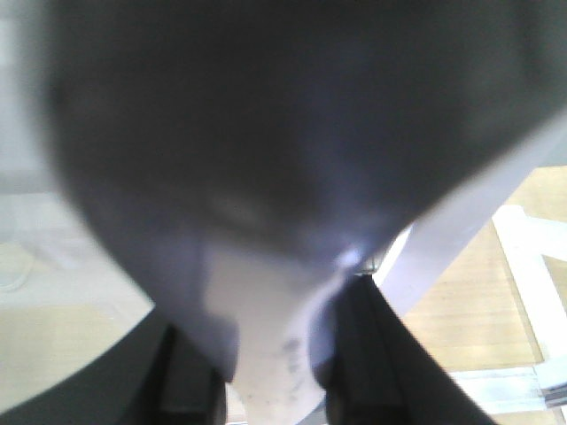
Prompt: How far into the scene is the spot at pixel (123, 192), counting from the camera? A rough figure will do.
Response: Depth: 14 centimeters.

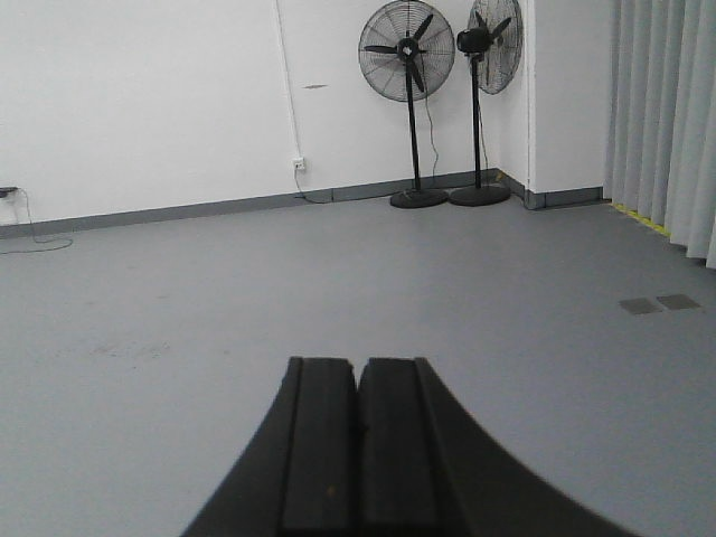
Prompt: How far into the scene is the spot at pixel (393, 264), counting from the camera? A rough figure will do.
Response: Depth: 267 centimeters.

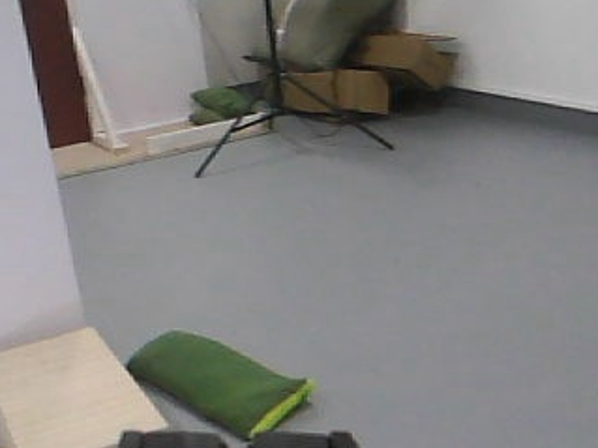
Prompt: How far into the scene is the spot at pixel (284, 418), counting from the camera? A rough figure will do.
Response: Depth: 186 centimeters.

